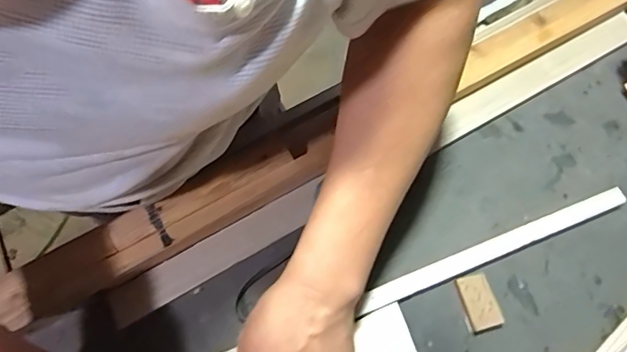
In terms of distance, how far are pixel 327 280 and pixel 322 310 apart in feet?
0.079

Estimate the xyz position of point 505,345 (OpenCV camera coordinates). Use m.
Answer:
(0.181, 0.159, 0.425)

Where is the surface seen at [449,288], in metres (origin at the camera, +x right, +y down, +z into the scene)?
(0.132, 0.109, 0.438)

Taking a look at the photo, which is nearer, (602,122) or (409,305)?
(409,305)

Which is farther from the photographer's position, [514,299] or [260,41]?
[514,299]

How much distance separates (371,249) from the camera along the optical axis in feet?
1.144

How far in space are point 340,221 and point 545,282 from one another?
0.245 meters

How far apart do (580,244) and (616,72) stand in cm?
21.8

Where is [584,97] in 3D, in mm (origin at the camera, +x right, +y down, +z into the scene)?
(316, -92, 515)

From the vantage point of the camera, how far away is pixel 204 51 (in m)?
0.192

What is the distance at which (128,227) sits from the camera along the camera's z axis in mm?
447

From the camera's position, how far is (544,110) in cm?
50.7

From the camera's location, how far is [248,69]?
216 mm

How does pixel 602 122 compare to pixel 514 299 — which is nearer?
pixel 514 299

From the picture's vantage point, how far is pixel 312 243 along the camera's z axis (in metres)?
0.349

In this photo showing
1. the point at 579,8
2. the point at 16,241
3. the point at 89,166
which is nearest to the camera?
the point at 89,166

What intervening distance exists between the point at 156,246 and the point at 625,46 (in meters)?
0.559

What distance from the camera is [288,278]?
35.7 cm

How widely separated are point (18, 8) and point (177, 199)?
29.4 cm

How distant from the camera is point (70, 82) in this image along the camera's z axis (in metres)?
0.204

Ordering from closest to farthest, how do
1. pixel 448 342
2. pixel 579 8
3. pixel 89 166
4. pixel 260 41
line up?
pixel 260 41, pixel 89 166, pixel 448 342, pixel 579 8

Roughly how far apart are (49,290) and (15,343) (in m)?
0.090

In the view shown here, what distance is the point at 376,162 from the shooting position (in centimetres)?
32.2
